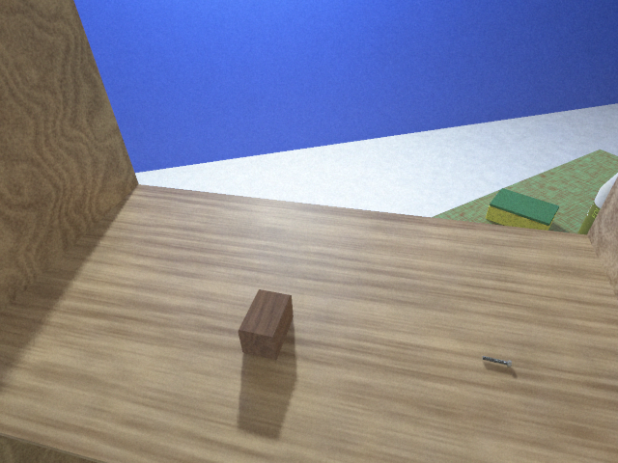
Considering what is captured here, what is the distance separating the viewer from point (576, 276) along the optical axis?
0.344 metres

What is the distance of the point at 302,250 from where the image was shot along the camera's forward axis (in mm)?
383

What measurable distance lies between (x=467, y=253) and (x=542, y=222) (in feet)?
1.614

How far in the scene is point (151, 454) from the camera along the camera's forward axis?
241 millimetres

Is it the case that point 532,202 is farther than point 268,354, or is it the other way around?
point 532,202

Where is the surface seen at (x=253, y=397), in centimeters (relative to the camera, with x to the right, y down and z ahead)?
(-3.7, 11.2, 26.7)

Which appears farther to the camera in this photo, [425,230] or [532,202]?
[532,202]

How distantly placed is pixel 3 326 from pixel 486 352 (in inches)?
14.93

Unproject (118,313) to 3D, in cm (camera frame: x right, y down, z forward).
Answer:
(-15.8, 6.8, 32.9)

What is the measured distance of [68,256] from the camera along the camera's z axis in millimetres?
387

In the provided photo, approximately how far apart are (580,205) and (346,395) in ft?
2.750

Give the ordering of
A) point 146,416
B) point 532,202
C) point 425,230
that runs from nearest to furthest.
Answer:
point 146,416 < point 425,230 < point 532,202

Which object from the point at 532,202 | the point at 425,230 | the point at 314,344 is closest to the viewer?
the point at 314,344

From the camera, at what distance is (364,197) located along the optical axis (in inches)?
95.90

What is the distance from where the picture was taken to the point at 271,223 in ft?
1.370

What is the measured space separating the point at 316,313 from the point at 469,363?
119 millimetres

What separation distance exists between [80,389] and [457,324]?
0.279 metres

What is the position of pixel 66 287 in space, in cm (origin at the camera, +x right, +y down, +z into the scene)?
(-21.7, 5.0, 35.3)

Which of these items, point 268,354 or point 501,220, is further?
point 501,220

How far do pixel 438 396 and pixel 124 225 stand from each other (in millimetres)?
346

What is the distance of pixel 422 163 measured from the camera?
2735 millimetres

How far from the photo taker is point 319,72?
2.646 metres

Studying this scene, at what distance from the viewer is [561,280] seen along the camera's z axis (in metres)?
0.342
